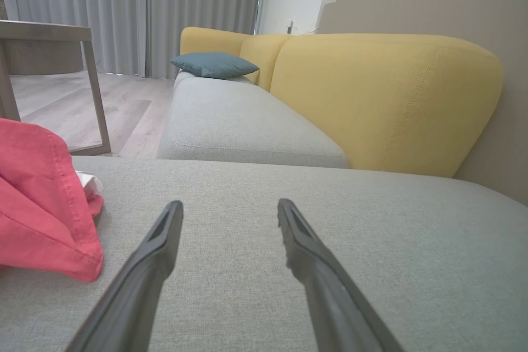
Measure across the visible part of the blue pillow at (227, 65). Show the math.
True size ≈ 65.4 cm
Opposite edges: (170, 61), (258, 68)
Size in pixels = √((258 - 170)² + (68 - 61)²) = 88 px
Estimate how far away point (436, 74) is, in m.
0.555
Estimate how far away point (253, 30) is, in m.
3.314
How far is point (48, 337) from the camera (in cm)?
17.2
